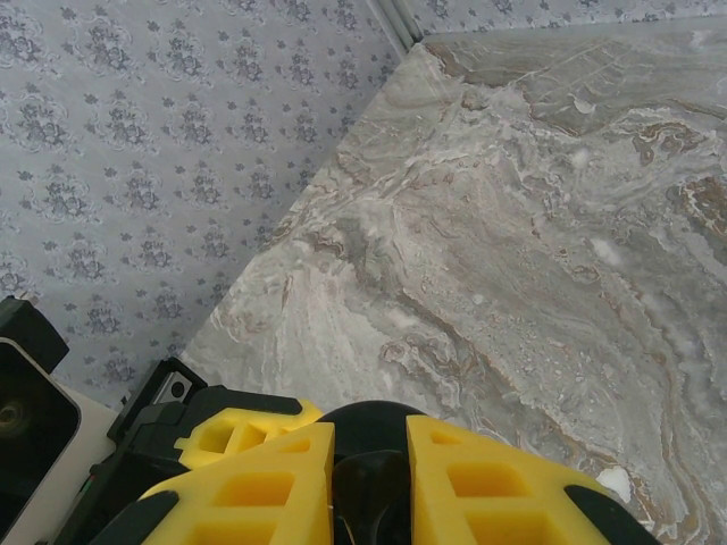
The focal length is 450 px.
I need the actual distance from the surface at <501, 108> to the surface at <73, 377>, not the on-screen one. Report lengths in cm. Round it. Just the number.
66
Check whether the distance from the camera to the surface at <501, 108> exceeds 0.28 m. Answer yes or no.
yes
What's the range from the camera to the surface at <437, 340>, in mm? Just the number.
415
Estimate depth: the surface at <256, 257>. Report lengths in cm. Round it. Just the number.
65
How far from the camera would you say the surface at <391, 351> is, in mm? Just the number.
437
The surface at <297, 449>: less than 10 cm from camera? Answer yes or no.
yes
